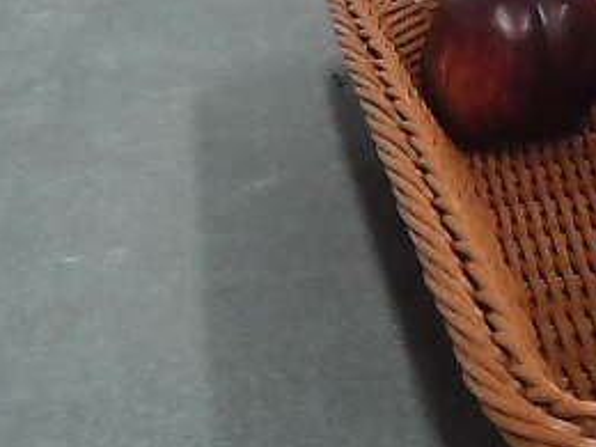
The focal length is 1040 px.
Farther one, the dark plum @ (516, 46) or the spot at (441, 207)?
The dark plum @ (516, 46).
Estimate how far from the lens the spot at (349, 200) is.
39.3cm.
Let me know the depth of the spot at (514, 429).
20.8cm.
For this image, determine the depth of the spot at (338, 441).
28.9cm.
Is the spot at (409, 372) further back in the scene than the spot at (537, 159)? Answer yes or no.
No.
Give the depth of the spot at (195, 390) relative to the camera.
30.9cm.
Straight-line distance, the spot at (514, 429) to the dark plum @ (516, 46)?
18.7cm.
